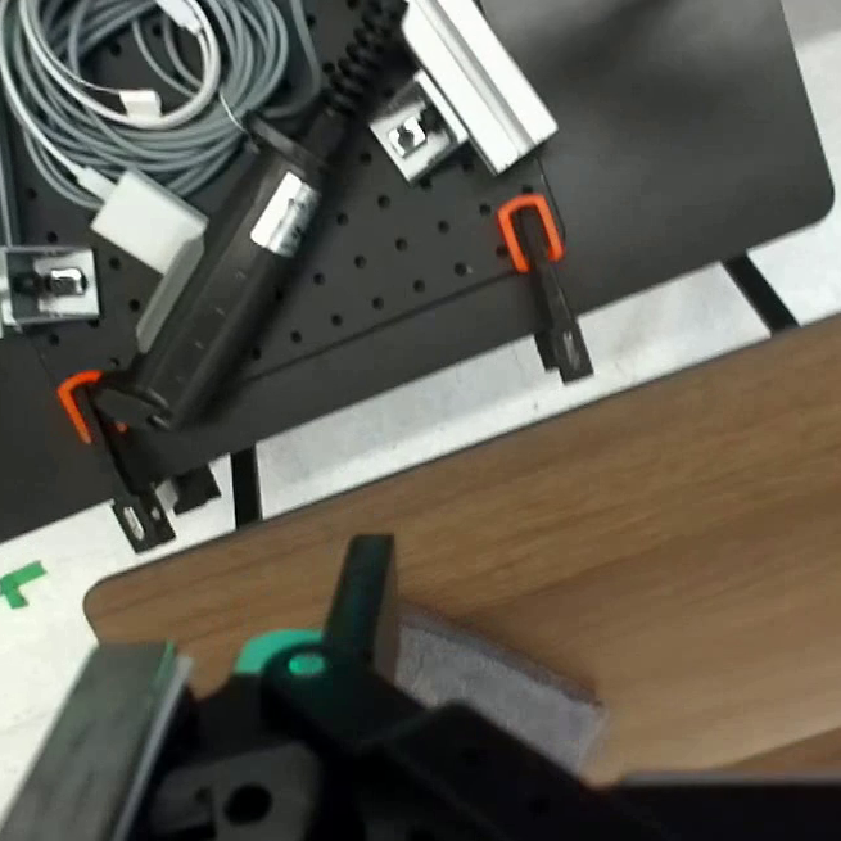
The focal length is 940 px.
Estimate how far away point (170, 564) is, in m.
0.621
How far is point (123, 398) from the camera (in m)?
0.517
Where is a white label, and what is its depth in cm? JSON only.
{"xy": [288, 213], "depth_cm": 49.5}
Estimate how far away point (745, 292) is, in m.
1.127
